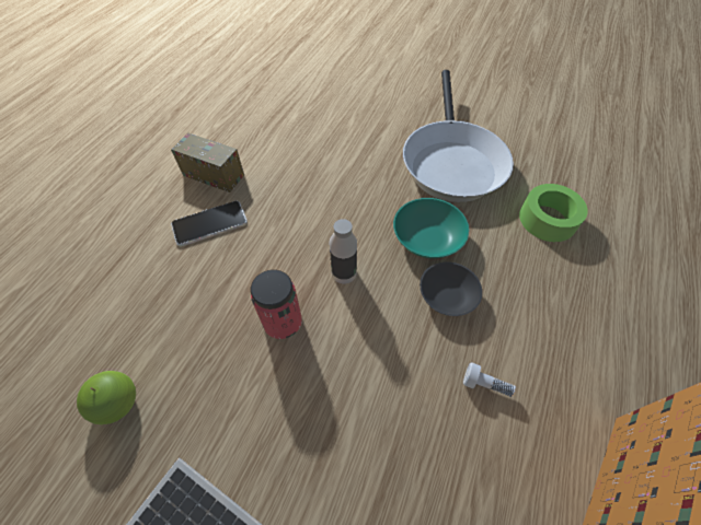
Prompt: Does the gap between the lens and the point at (479, 79) exceed 200 centimetres? Write 1 for yes and 0 for no.
Response: 0

Prompt: Which is more close to camera, the point at (194, 237) or the bolt at pixel (486, 381)?
Response: The bolt at pixel (486, 381)

Prompt: Figure out whether the box at pixel (208, 162) or the bottle at pixel (343, 253) is nearer the camera.
Response: The bottle

